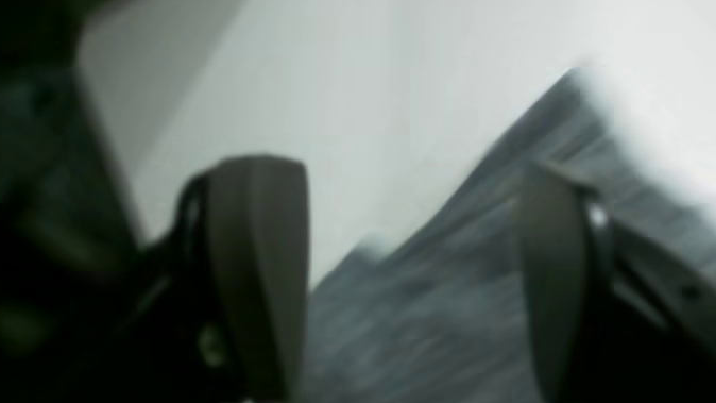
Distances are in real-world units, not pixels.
Estimate the distance that separates point (608, 250) and point (533, 10). Use a full sentence.
Answer: Going straight from point (608, 250) to point (533, 10) covers 23.9 centimetres.
For my depth test, please say which of point (533, 10) and point (710, 97) is the farther object. Use a full sentence.
Answer: Comparing how far point (533, 10) and point (710, 97) are from the camera, the farther is point (533, 10).
Point (419, 212) is how far from the camera? Use a full sentence.
Answer: Along the camera's viewing axis, point (419, 212) is 25.3 centimetres out.
How far is it from point (454, 19) over to point (419, 212)? Use a full sentence.
Answer: distance from point (454, 19) to point (419, 212) is roughly 11.0 centimetres
